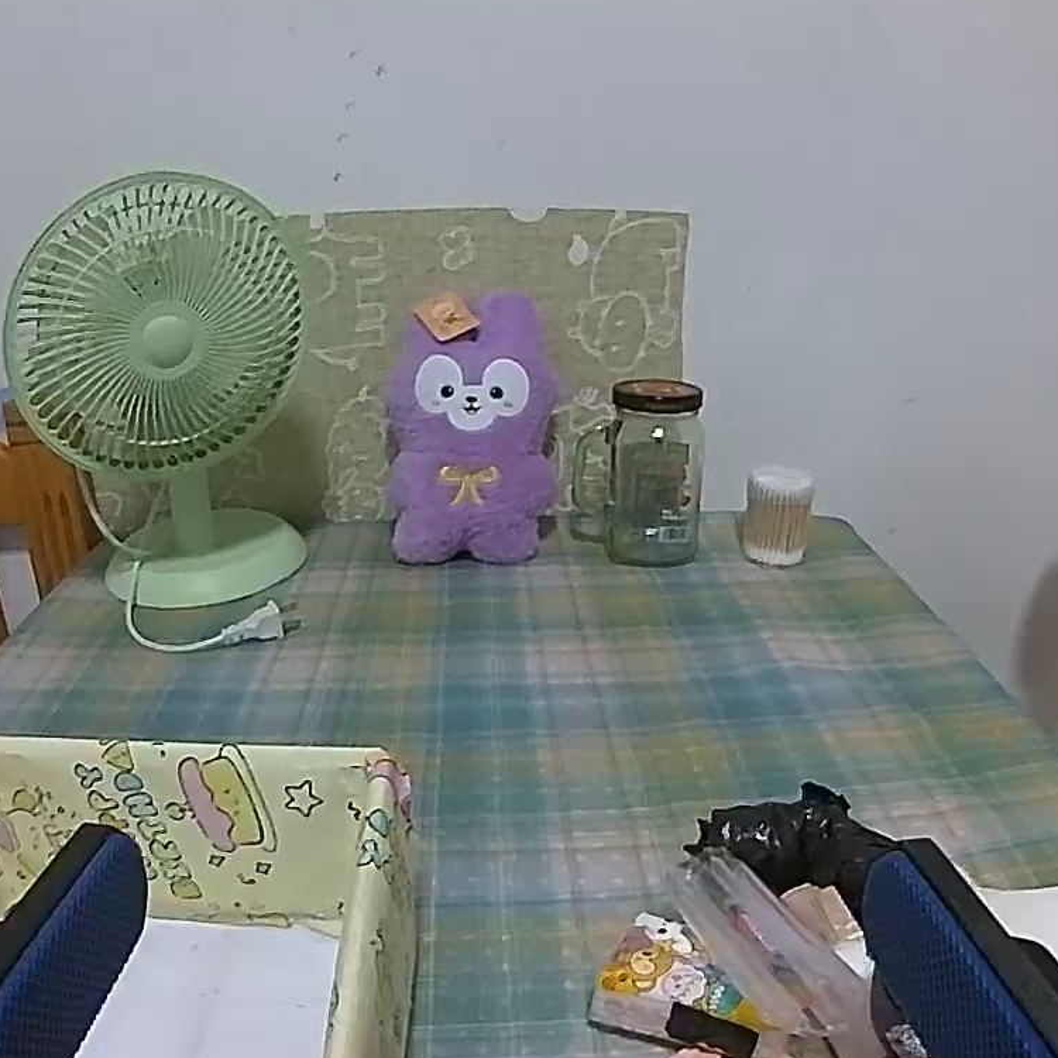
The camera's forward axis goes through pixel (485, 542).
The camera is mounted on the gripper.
With axes x right, y down, z forward, give the vector in centimeters that goes from the camera to the purple plush toy.

(-2.3, -14.1, 66.8)

